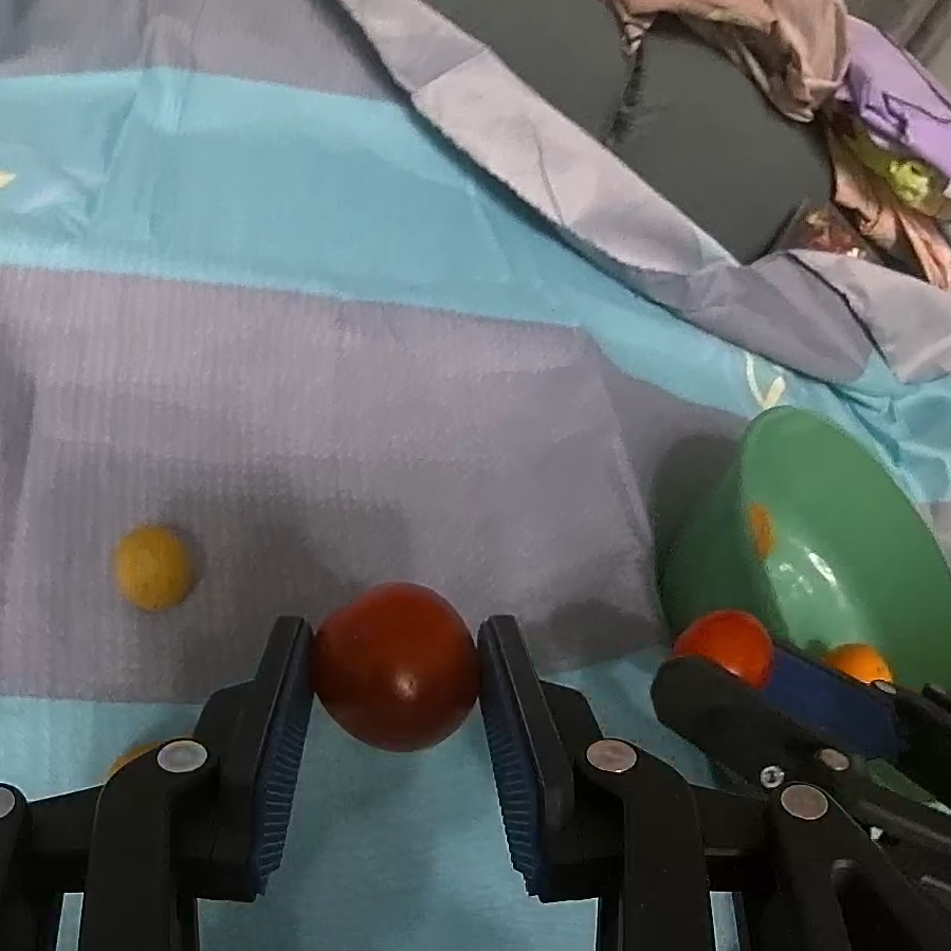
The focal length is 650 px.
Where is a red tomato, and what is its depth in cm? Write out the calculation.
Position in the image: (395, 664)
Edges: (352, 601), (444, 740)
Size in the image = √((444 - 352)² + (740 - 601)²) = 167 px
True size ≈ 3.0 cm
Depth = focal length × true size / size in the image = 650 × 3.0 / 167 = 11.7 cm
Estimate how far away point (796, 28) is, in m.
0.399
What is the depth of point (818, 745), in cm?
10.1
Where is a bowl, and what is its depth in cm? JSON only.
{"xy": [879, 512], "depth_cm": 29.8}
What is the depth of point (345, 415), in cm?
26.2
